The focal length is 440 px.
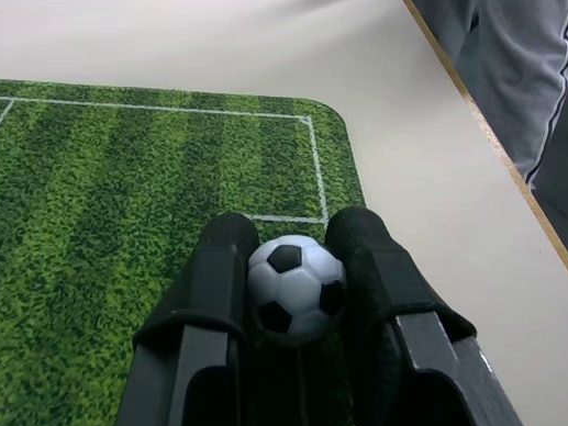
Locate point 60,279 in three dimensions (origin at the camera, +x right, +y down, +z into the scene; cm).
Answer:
(-5.2, 1.6, 9.7)

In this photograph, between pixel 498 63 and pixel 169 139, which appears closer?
pixel 169 139

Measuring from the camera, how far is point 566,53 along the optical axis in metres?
0.713

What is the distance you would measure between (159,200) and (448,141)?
107 mm

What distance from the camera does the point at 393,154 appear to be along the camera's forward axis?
15.3 centimetres

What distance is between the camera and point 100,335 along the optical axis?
89 millimetres

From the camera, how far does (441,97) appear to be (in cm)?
18.4

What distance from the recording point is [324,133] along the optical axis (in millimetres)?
155

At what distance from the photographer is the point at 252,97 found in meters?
0.164

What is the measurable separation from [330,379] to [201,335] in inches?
1.50

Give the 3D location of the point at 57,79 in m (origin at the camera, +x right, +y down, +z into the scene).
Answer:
(-0.090, -0.054, 0.167)

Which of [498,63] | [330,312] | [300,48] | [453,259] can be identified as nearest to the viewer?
[330,312]

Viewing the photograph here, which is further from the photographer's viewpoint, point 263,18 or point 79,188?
point 263,18

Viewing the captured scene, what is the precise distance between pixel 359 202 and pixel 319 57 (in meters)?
0.099

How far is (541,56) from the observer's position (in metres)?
0.711

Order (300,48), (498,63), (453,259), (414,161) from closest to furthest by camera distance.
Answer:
1. (453,259)
2. (414,161)
3. (300,48)
4. (498,63)

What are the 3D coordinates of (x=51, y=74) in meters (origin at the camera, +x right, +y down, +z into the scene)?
(-0.095, -0.057, 0.170)

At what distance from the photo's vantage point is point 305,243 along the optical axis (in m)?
0.083

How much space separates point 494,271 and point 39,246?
0.395 feet

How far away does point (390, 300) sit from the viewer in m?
0.065

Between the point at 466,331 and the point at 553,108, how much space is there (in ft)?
2.712

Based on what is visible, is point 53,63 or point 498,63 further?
point 498,63

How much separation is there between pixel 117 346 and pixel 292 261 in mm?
42
